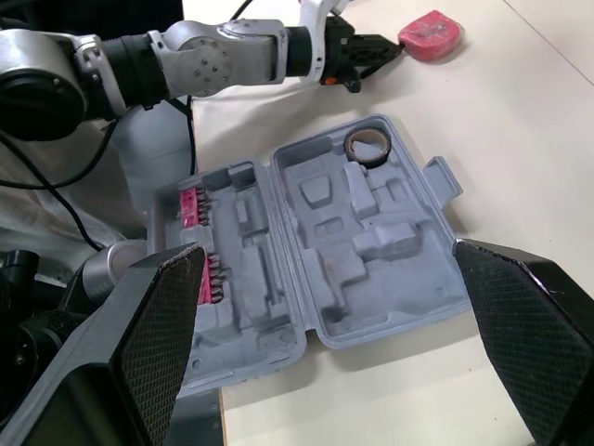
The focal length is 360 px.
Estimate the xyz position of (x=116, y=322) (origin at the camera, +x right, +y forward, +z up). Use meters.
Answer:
(-0.032, 0.063, -0.018)

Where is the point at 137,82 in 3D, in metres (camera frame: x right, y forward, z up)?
(-0.140, 0.314, 0.123)

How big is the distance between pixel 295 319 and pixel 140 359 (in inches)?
8.22

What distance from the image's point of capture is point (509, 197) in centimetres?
30.3

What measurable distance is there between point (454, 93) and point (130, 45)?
0.315 meters

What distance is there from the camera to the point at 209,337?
11.11 inches

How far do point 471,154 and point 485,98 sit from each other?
0.256ft

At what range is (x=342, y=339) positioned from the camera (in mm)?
255

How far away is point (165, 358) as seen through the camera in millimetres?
73

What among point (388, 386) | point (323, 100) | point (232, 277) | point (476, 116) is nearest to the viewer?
point (388, 386)

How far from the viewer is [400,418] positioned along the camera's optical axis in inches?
9.38

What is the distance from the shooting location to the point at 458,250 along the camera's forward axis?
100 mm

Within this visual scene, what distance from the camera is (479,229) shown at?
29.3cm

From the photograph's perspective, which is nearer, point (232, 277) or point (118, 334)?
point (118, 334)

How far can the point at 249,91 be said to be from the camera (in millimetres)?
442

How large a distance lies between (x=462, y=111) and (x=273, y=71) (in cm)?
19.6

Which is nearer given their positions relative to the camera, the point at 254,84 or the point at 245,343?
the point at 245,343

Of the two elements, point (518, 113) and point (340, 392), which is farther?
point (518, 113)

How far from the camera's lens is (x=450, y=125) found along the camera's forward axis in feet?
1.162

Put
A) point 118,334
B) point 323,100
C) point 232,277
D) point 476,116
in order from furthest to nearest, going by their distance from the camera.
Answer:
point 323,100, point 476,116, point 232,277, point 118,334

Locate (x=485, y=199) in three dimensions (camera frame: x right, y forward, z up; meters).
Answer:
(0.160, 0.305, 0.020)

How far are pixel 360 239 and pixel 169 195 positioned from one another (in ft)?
0.650

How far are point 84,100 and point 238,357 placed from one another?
0.777ft
